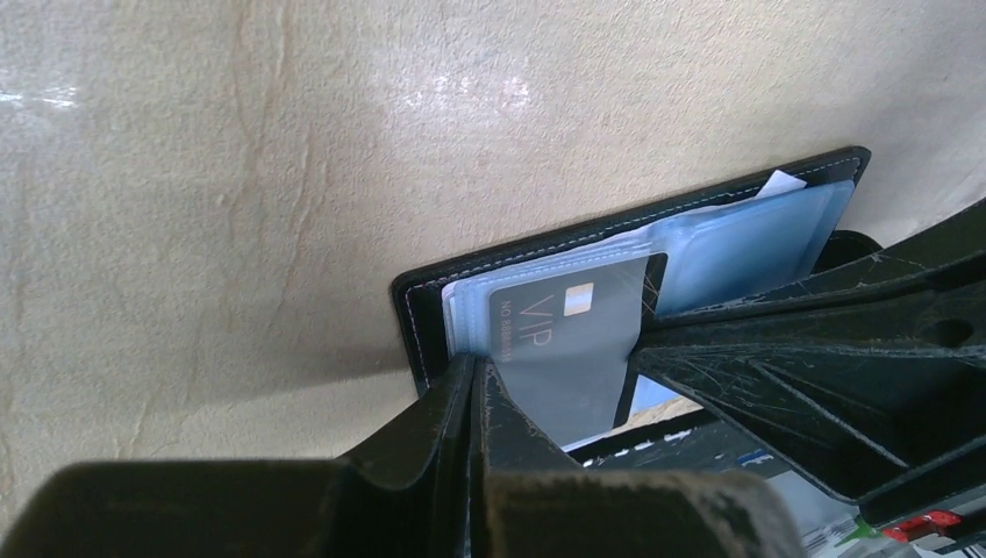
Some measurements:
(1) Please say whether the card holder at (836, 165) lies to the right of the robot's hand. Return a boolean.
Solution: True
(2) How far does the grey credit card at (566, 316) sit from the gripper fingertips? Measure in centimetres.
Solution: 3.1 centimetres.
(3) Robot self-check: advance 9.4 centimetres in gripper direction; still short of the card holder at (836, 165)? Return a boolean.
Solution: False
